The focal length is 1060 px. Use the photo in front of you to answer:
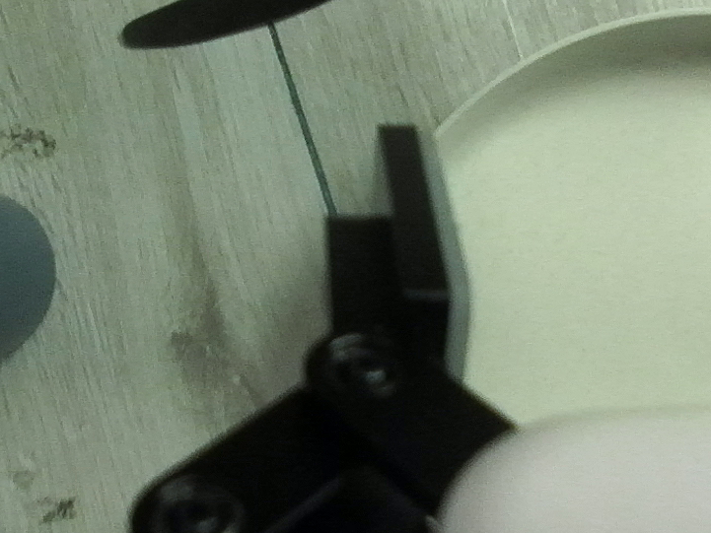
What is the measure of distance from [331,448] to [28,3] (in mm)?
336

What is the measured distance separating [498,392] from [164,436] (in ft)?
0.407

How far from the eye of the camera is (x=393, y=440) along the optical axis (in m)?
0.100

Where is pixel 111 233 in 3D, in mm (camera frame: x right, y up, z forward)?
(-92, 12, 397)

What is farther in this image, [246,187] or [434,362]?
[246,187]

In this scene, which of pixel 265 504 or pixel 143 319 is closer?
pixel 265 504

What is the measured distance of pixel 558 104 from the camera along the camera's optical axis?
0.382m

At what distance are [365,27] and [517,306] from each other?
0.381ft

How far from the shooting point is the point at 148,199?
15.56 inches

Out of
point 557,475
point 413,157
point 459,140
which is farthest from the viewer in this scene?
point 459,140

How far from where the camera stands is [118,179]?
15.57 inches

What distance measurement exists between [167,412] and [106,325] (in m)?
0.039

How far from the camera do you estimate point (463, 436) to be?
9.9cm

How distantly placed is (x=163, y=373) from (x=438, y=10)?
0.555 ft

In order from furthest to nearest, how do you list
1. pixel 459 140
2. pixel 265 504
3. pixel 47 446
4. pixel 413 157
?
pixel 47 446 → pixel 459 140 → pixel 413 157 → pixel 265 504

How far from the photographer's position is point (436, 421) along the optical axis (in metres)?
0.102

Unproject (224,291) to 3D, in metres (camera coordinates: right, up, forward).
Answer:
(-0.049, -0.009, 0.395)

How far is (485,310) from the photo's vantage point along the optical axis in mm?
387

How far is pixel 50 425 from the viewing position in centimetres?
40.1

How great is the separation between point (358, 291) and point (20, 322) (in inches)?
10.49

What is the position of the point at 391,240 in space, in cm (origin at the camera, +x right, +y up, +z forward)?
(0.4, 0.3, 12.0)

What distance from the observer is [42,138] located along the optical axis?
0.396 meters

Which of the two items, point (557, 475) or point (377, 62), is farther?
point (377, 62)
